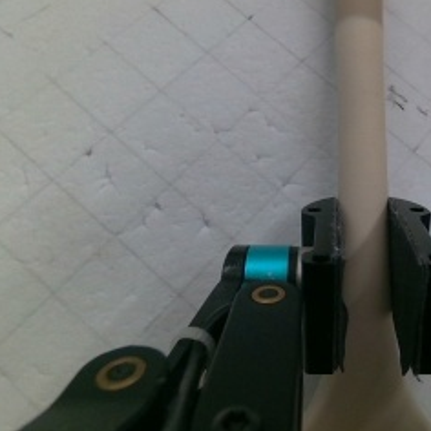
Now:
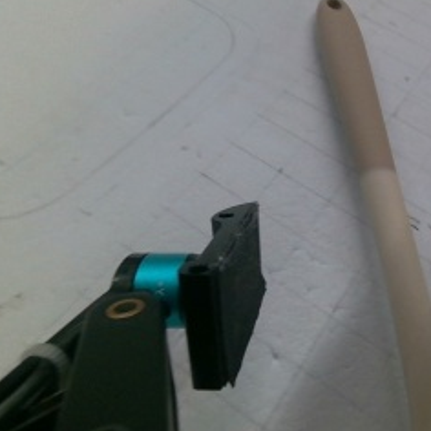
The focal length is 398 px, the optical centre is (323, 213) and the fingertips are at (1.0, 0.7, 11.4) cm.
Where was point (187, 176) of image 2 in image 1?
[135, 8]
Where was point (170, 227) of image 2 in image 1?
[107, 65]
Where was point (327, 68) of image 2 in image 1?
out of view
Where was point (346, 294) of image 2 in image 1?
[301, 169]
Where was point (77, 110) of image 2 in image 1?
out of view
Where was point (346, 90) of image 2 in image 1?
out of view
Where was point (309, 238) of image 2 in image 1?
[270, 100]
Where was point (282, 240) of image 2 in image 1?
[237, 97]
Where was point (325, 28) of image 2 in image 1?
out of view
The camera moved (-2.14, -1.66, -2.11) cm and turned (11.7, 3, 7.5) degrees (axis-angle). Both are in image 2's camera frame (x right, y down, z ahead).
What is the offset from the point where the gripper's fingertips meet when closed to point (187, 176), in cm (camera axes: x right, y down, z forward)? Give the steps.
Same point in image 1: (135, 8)
Lens distortion: small
Without the rotation = (135, 8) rotated by (-11.7, -3, -7.5) degrees = (105, 124)
Parallax in x = 105 - 187 = -82 px
Pixels from centre = 105 - 323 = -218 px
Depth = (focal length * move right - pixels from centre * move ahead) / parallax = (398 * (-2.14) - (-218) * (-2.11)) / (-82) = (-851.72 - 459.98) / (-82) = -1311.7 / (-82) = 16.0 cm
Right of the camera = (x - centre x) * depth / focal length = (187 - 323) * 16.0 / 398 = -5.5 cm
Down from the camera = (y - centre y) * depth / focal length = (176 - 213) * 16.0 / 398 = -1.5 cm
Offset = (right, down, depth) - fingertips = (-5.5, -1.5, 16.0) - (1.0, 0.7, 11.4) = (-6.5, -2.2, 4.6) cm
Would the fingertips close on that exact spot? no
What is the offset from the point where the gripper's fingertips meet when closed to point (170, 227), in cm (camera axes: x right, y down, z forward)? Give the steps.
Same point in image 1: (107, 65)
Lens distortion: small
Without the rotation = (107, 65) rotated by (-11.7, -3, -7.5) degrees = (78, 179)
Parallax in x = 78 - 170 = -92 px
Pixels from centre = 78 - 323 = -245 px
Depth = (focal length * move right - pixels from centre * move ahead) / parallax = (398 * (-2.14) - (-245) * (-2.11)) / (-92) = (-851.72 - 516.95) / (-92) = -1368.67 / (-92) = 14.9 cm
Right of the camera = (x - centre x) * depth / focal length = (170 - 323) * 14.9 / 398 = -5.7 cm
Down from the camera = (y - centre y) * depth / focal length = (227 - 213) * 14.9 / 398 = 0.5 cm
Offset = (right, down, depth) - fingertips = (-5.7, 0.5, 14.9) - (1.0, 0.7, 11.4) = (-6.7, -0.2, 3.5) cm
Would the fingertips close on that exact spot? no
